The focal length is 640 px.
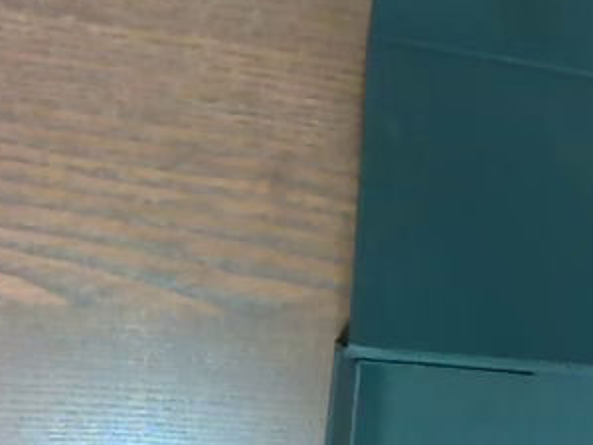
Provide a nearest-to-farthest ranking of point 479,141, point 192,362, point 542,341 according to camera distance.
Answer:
point 542,341 < point 479,141 < point 192,362

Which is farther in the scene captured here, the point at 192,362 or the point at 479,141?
the point at 192,362

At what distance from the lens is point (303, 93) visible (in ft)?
1.15

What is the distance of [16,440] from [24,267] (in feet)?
0.27

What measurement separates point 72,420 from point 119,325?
5.0 centimetres

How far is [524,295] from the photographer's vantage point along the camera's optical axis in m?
0.27

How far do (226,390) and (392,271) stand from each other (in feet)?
0.38

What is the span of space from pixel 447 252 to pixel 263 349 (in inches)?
4.46

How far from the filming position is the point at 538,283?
275 mm

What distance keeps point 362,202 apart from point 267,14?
12.7 cm

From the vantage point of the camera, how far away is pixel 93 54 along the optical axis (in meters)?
0.35

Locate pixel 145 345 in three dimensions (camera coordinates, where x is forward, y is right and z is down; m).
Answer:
(0.338, -0.073, 0.062)

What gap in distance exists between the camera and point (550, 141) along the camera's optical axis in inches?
12.58

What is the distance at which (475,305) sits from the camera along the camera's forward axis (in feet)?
0.88

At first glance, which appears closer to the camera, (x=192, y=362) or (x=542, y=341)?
(x=542, y=341)

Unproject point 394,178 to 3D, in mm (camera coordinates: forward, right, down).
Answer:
(300, 46, -20)

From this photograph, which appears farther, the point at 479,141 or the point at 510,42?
the point at 510,42

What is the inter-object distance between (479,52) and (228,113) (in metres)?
0.14

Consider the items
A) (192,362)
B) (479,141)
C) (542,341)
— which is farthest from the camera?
(192,362)

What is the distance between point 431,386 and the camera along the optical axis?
33.4 cm

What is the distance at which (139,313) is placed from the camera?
34.0 cm

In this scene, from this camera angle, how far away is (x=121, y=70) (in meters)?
0.35

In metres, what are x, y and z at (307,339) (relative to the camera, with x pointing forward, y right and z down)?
(0.338, 0.007, 0.061)
